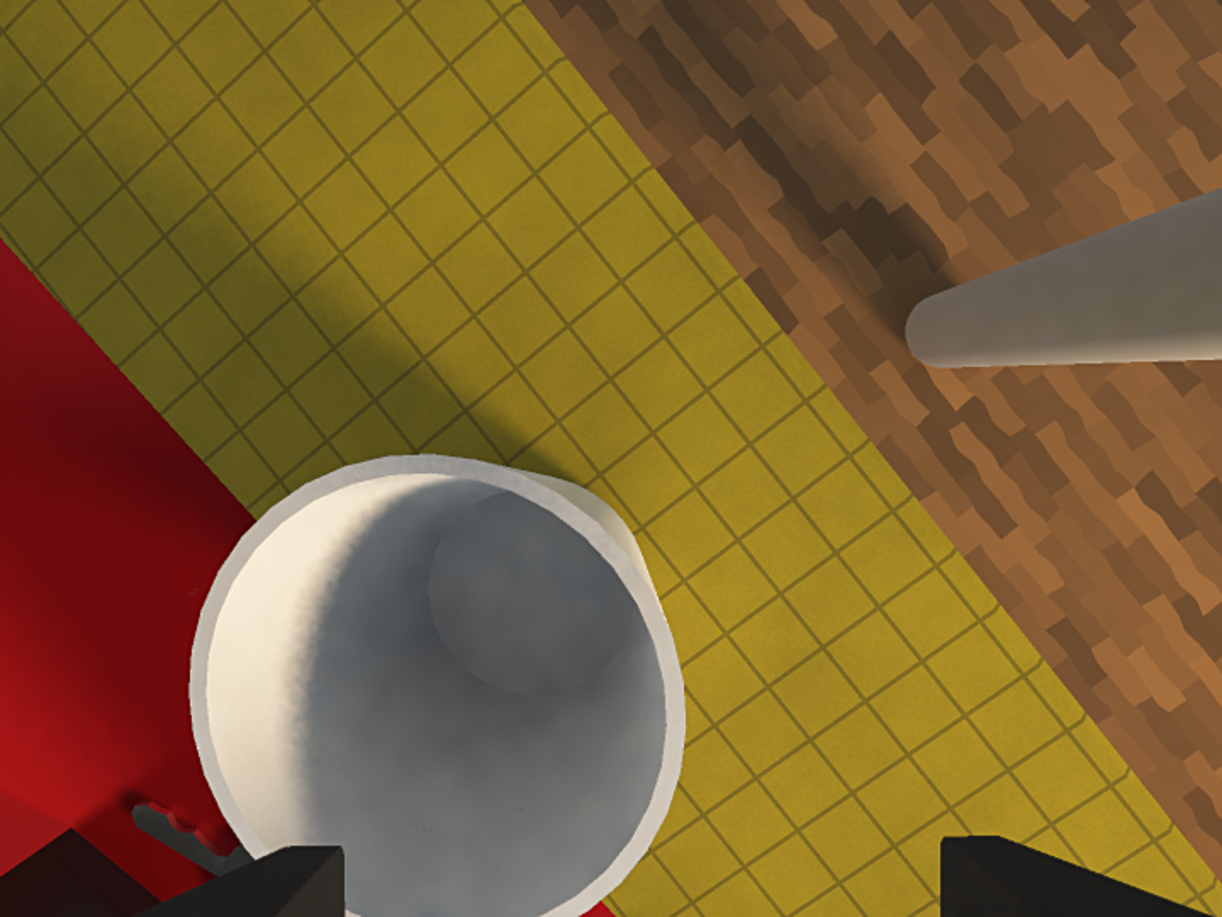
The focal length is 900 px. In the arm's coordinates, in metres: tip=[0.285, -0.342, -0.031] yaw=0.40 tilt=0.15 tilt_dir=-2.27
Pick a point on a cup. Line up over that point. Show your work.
Cup: at (442, 688)
Spot straight below the gripper: (660, 774)
Error right in the picture ≈ -0.056 m
Error up in the picture ≈ -0.011 m, after correcting for the viewing angle (in raw pixels, the point is above the landing spot)
Picture right, in the arm's axes = (cos(yaw), sin(yaw)) = (cos(0.40), sin(0.40)) = (0.921, 0.389)
Picture up, in the arm's axes = (-sin(yaw), cos(yaw)) = (-0.389, 0.921)
Move = error right · picture right + error up · picture up = -0.056 · (0.921, 0.389) + (-0.011) · (-0.389, 0.921) = (-0.047, -0.032) m
New position = tip + move = (0.285, -0.342) + (-0.047, -0.032) = (0.238, -0.374) m
Length of the move = √((-0.047)² + (-0.032)²) = 0.057 m
Lined up already (within 0.02 m)? 0.057 ≥ 0.02, so no
